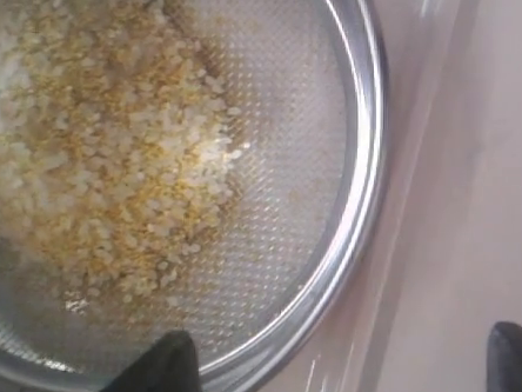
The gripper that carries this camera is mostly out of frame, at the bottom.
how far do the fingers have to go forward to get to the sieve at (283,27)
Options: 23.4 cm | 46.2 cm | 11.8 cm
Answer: 11.8 cm
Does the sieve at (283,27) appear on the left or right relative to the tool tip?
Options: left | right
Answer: left
